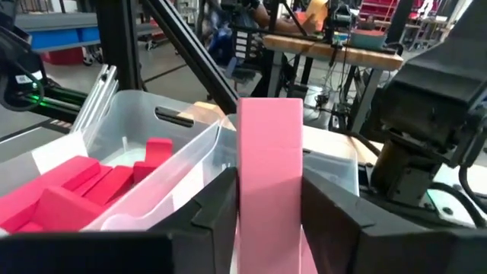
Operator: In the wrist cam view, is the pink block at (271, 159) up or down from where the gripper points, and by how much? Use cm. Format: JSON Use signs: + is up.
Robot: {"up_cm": 1.5}
